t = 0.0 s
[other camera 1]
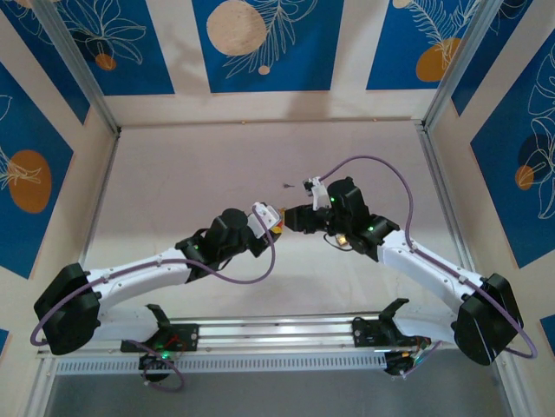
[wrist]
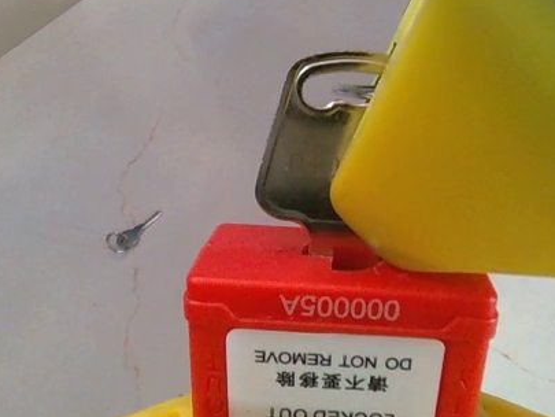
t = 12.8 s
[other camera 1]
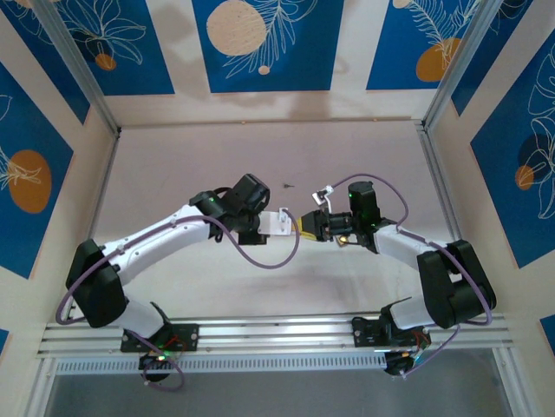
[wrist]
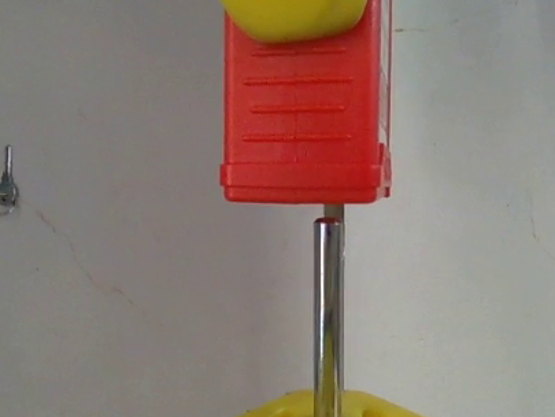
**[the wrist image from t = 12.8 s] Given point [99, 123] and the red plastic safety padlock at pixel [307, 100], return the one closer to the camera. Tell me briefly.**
Should be the red plastic safety padlock at pixel [307, 100].

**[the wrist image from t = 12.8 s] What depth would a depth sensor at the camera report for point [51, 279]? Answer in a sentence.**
I'd say 30cm.

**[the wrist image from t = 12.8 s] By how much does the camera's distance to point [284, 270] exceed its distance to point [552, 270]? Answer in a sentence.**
It's 5cm farther away.

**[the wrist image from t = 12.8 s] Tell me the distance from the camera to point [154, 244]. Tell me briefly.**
About 28cm from the camera.

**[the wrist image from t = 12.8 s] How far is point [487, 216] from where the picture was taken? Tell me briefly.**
Maybe 21cm.

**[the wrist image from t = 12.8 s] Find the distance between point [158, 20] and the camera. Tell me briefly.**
Somewhere near 28cm.

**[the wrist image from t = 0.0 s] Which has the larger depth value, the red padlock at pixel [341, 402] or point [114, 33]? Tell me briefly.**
Point [114, 33], I'd say.

